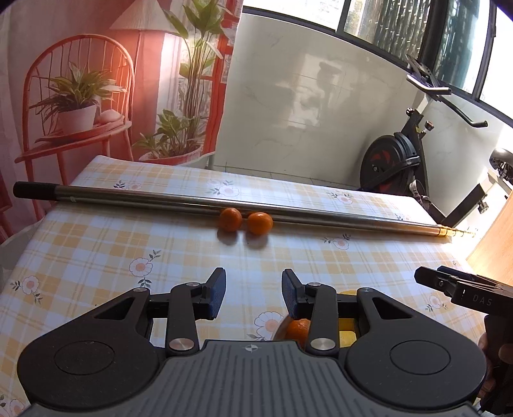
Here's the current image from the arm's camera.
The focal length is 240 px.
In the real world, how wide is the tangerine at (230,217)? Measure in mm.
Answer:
Looks like 34 mm.
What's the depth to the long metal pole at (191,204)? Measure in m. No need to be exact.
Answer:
That's 0.37 m.
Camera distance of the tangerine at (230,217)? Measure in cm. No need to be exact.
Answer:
Roughly 36 cm from the viewpoint.
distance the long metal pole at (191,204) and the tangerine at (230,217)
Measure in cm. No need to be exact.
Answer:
It's about 7 cm.
